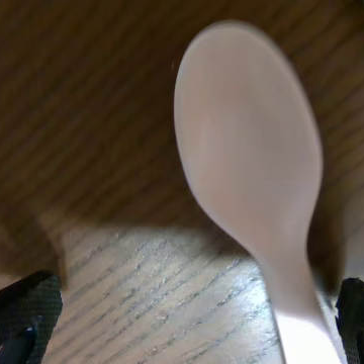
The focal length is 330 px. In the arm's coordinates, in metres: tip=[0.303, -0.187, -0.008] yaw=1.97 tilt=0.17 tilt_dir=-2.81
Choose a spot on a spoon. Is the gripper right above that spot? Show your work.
Spoon: pixel (249, 152)
Spot straight below the gripper: (195, 291)
Offset right in the picture: about 0.014 m
Offset up in the picture: about 0.043 m
Picture right, in the arm's axes = (cos(yaw), sin(yaw)) = (cos(1.97), sin(1.97)) = (-0.389, 0.921)
Picture up, in the arm's axes = (-sin(yaw), cos(yaw)) = (-0.921, -0.389)
Move = offset right * picture right + offset up * picture up = 0.014 * (-0.389, 0.921) + 0.043 * (-0.921, -0.389) = (-0.045, -0.004) m
Goal = tip + move = (0.303, -0.187) + (-0.045, -0.004) = (0.258, -0.191) m
Distance to move = sqrt((-0.045)^2 + (-0.004)^2) = 0.045 m
Lined up (within 0.02 m)? 0.045 >= 0.02, so no
